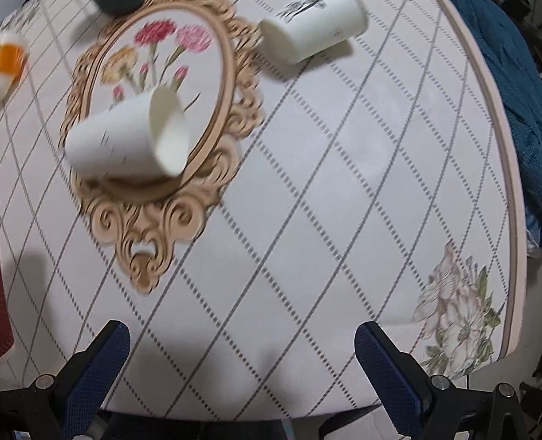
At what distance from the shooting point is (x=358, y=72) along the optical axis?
0.246 metres

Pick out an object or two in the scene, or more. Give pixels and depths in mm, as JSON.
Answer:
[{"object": "ornate floral mat", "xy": [154, 219], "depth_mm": 220}, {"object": "white cup", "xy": [128, 144], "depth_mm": 161}]

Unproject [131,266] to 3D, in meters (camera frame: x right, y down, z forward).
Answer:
(-0.121, 0.039, 0.214)

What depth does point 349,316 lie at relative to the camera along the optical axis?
22.2cm

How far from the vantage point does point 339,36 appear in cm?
21.0

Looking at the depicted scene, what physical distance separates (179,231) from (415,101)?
27.6 centimetres

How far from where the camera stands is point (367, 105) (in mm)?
242

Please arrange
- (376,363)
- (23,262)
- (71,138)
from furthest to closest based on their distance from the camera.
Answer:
1. (23,262)
2. (71,138)
3. (376,363)

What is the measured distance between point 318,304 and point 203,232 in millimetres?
114

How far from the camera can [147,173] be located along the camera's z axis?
0.184m

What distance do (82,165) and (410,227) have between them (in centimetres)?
28.8

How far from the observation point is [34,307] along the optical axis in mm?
201

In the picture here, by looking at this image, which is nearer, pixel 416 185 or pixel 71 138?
pixel 71 138

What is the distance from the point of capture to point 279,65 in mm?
241

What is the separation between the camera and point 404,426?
0.060m

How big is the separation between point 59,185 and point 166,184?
124 millimetres

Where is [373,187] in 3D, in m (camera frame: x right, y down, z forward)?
(0.092, -0.031, 0.234)

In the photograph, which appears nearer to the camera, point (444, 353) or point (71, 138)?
point (71, 138)
